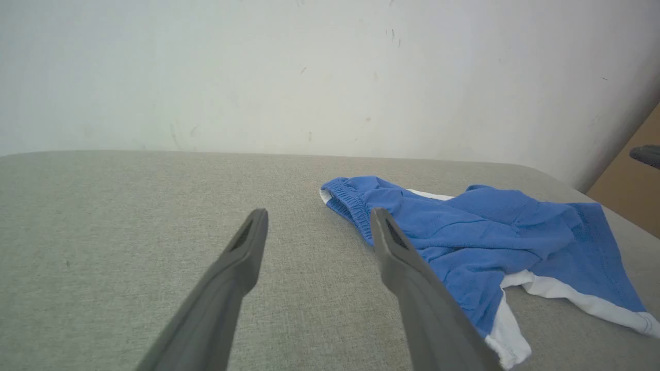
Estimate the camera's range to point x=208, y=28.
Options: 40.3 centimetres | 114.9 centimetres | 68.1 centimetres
40.3 centimetres
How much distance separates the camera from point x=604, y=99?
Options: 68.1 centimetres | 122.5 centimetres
68.1 centimetres
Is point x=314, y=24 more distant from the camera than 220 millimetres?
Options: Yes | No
Yes
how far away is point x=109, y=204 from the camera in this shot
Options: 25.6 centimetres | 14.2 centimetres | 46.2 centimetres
25.6 centimetres
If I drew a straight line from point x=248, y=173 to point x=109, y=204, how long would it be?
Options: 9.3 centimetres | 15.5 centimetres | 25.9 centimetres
15.5 centimetres
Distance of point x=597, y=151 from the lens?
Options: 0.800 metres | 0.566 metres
0.800 metres
